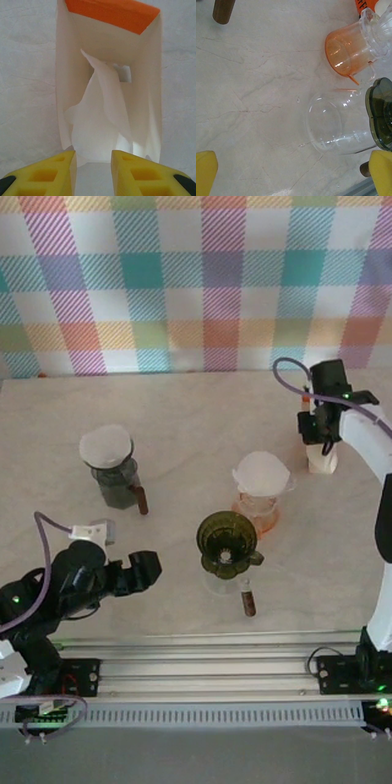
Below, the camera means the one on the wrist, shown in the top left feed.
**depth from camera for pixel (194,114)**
roughly 0.220 m

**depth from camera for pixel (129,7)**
roughly 0.079 m

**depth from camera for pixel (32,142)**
roughly 0.192 m

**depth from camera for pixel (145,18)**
roughly 0.081 m

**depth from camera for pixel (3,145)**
roughly 0.188 m

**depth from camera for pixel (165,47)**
roughly 0.221 m

